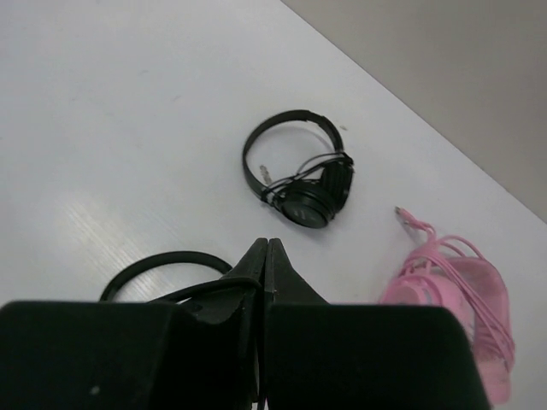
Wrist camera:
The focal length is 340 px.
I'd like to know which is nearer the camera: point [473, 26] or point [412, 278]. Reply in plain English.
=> Point [412, 278] is the nearer one.
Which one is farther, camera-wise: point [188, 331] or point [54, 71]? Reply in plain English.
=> Point [54, 71] sits farther back.
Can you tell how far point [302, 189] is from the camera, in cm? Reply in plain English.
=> It's 41.2 centimetres away.
